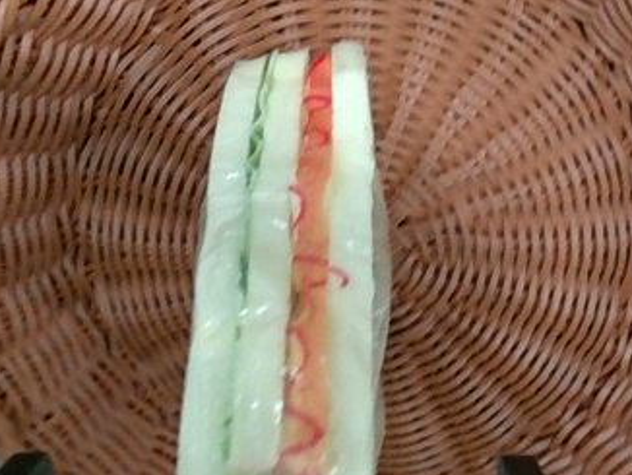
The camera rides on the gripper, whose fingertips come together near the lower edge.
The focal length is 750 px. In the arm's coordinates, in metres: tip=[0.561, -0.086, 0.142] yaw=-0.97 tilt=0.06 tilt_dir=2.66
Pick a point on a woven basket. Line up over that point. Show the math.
Woven basket: pixel (600, 165)
Where the gripper would land: (291, 421)
Offset right in the picture: about 0.101 m
Offset up in the picture: about 0.051 m
Picture right, in the arm's axes = (cos(yaw), sin(yaw)) = (cos(-0.97), sin(-0.97)) = (0.565, -0.825)
Picture up, in the arm's axes = (-sin(yaw), cos(yaw)) = (0.825, 0.565)
Move = offset right * picture right + offset up * picture up = 0.101 * (0.565, -0.825) + 0.051 * (0.825, 0.565) = (0.099, -0.055) m
Target = tip + move = (0.561, -0.086) + (0.099, -0.055) = (0.660, -0.141) m
Length of the move = sqrt(0.099^2 + (-0.055)^2) = 0.113 m
Lined up to begin with (within 0.02 m)? 0.113 >= 0.02, so no
